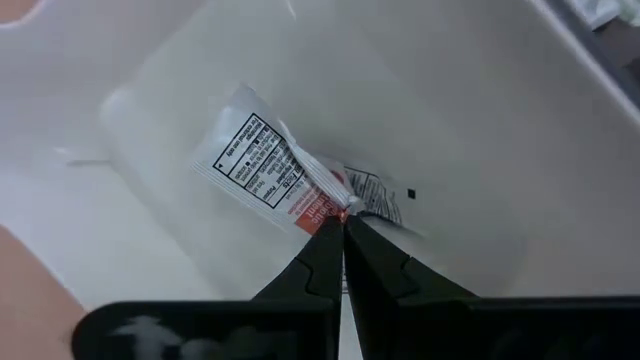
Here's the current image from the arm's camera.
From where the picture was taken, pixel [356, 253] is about 84 millimetres away.
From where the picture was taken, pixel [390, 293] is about 61 millimetres away.
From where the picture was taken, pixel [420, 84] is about 134 millimetres away.
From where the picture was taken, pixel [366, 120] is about 138 millimetres away.
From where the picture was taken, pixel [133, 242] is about 153 millimetres away.
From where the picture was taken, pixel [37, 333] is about 164 millimetres away.
